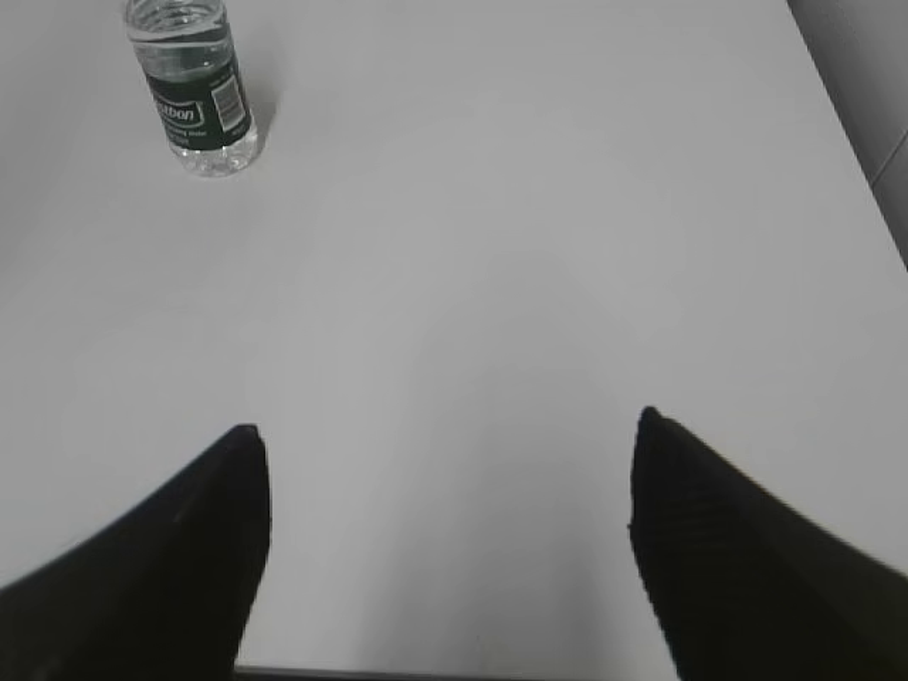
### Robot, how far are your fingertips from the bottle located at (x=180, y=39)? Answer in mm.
The bottle located at (x=180, y=39) is 382 millimetres away.

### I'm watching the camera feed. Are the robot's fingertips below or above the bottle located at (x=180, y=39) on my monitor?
The robot's fingertips appear below the bottle located at (x=180, y=39) in the photo.

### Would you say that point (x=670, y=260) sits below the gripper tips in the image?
No.

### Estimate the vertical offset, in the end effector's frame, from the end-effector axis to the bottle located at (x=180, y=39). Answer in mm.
Shift 50 millimetres up.

